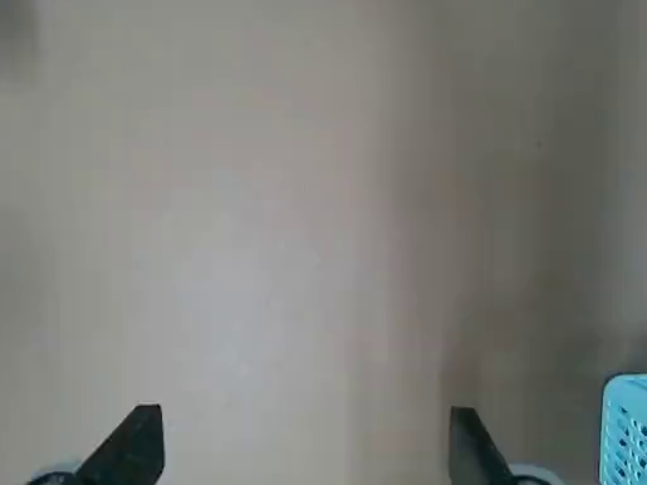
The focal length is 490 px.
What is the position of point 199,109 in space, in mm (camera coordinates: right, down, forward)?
(-154, -164, 613)

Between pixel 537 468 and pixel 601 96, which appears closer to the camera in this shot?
pixel 601 96

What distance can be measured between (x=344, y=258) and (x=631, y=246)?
37.3cm

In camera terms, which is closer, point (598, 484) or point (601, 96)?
point (601, 96)

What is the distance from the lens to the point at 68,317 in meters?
0.64

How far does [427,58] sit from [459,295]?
30.1 cm

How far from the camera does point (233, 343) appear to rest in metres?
0.64

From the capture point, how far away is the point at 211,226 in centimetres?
62.6

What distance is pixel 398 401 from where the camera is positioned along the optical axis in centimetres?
64.3

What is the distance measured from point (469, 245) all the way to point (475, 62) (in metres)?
0.23

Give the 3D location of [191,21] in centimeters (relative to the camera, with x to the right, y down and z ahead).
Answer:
(-16.1, -26.9, 60.3)

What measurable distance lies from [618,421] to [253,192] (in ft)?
1.79

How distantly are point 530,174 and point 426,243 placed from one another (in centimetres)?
15.8

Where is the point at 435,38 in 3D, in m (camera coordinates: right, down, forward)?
(0.137, -0.251, 0.600)

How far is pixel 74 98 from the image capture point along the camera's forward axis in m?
0.61

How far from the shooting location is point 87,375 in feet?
2.12

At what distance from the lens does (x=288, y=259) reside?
2.059 ft

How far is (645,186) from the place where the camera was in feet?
2.01

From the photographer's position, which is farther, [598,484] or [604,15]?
[598,484]

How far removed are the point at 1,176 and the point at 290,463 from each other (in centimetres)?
52.8

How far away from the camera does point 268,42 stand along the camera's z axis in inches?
23.78
